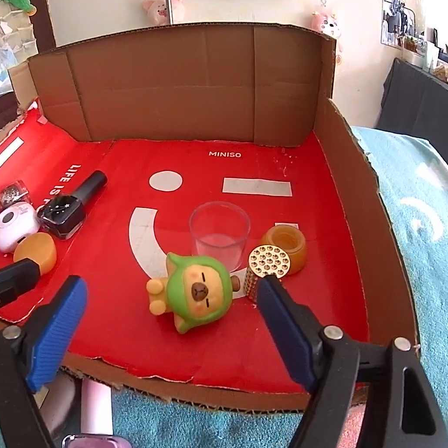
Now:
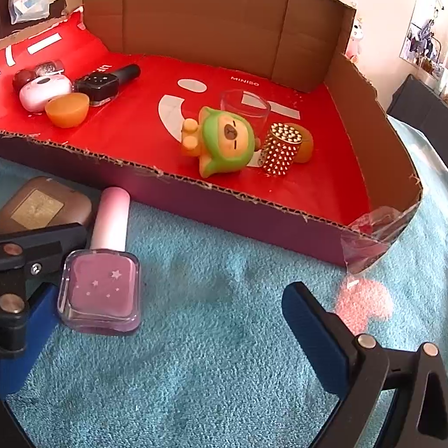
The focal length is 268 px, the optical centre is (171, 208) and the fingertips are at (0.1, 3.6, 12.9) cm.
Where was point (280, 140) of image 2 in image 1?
[260, 277]
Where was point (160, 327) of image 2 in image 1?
out of view
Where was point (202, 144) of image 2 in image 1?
[171, 308]
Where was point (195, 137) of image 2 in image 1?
[162, 300]
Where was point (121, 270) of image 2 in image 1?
out of view
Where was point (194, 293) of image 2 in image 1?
out of view
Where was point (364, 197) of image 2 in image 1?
[363, 321]
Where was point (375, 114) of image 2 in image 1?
[371, 208]
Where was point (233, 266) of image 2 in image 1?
[217, 424]
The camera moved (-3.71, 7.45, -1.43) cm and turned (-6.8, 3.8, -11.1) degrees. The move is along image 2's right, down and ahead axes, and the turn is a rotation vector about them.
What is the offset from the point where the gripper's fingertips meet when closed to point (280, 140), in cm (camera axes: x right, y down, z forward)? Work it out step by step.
Match in image 1: (260, 277)
Lens distortion: too large to triangulate
Depth by eye ≈ 16.2 cm
Right of the camera ≈ 7.2 cm
Down from the camera ≈ -4.5 cm
Offset = (right, down, depth) - fingertips = (7.2, -4.5, 16.2) - (0.1, 3.6, 12.9) = (7.1, -8.1, 3.3) cm
Between the fingers? no
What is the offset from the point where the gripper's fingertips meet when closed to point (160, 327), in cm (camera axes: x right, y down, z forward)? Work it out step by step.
Match in image 1: out of view, so can't triangulate
Depth by eye ≈ 11.3 cm
Right of the camera ≈ -0.5 cm
Down from the camera ≈ 5.4 cm
Offset = (right, down, depth) - fingertips = (-0.5, 5.4, 11.3) - (0.1, 3.6, 12.9) = (-0.6, 1.8, -1.6) cm
Between the fingers? maybe
